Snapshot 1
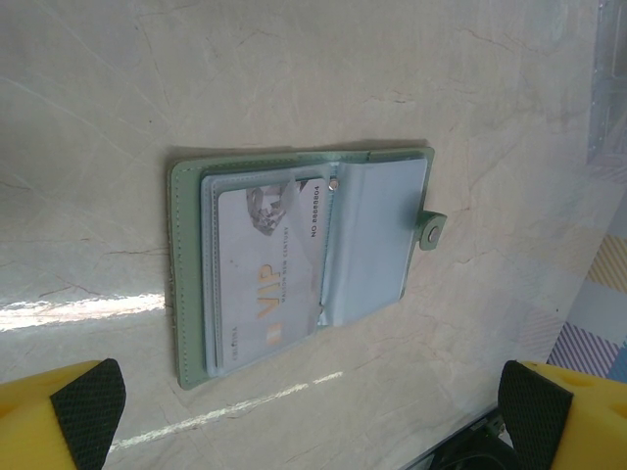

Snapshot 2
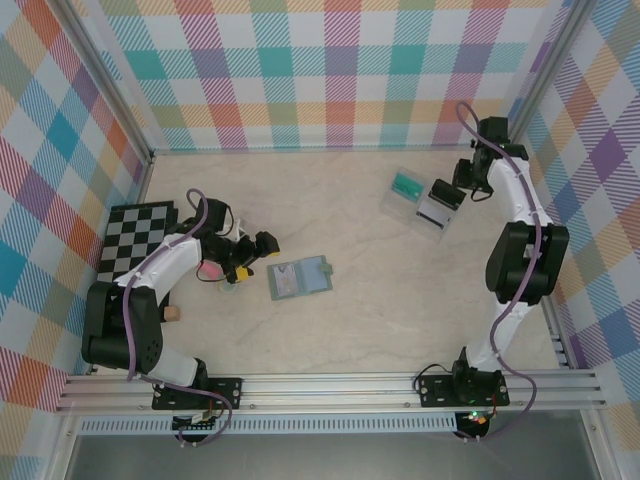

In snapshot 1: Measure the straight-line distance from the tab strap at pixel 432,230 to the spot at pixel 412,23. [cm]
10.8cm
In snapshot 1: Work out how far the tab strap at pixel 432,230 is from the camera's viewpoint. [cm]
21.9cm
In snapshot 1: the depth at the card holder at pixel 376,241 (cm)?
21.5cm
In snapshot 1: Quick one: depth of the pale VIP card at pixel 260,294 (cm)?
17.4cm
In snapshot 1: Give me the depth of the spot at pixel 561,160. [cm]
37.9cm
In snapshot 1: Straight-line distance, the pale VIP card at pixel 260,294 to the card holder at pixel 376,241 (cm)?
7.6cm
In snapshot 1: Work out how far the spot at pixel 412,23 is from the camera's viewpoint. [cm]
18.9cm
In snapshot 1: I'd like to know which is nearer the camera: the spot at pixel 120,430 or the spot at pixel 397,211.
the spot at pixel 120,430
